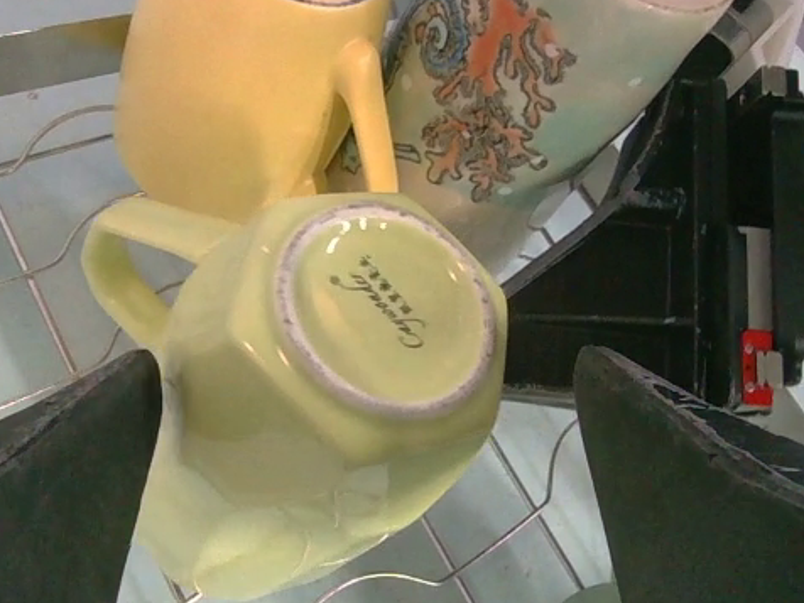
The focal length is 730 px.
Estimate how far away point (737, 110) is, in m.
0.209
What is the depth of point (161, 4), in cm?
20.0
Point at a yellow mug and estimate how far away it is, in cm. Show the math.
Position in the image: (250, 71)
Edge pixels: (125, 48), (380, 41)
Size in the image = sqrt((380 - 125)^2 + (48 - 41)^2) = 255 px
Physical size: about 7.6 cm
Distance from the camera = focal length * physical size / size in the image = 730 * 7.6 / 255 = 21.8 cm
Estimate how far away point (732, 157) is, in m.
0.216
